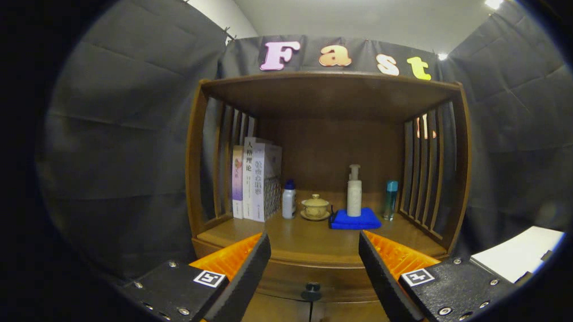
Query: What's the range from the camera to pixel (258,205), in inches? Leave out the unit.
Result: 19.7
Query: What's the range from the camera to pixel (367,182), in inches? Leave out the unit.
Result: 23.6
Query: What's the range from the camera to pixel (407,61), in inches? Leave out the unit.
Result: 38.5
Query: What's the range from the camera to pixel (405,238), in inches? Leave out the unit.
Result: 13.7
Query: What's the range from the camera to pixel (236,79), in inches? Leave out the unit.
Result: 12.9
Query: What's the range from the camera to pixel (311,189), in inches? Leave out the unit.
Result: 25.3
Query: How far does pixel (194,34) lie from the point of view of this shot, in inches? Leave out the unit.
Result: 33.1
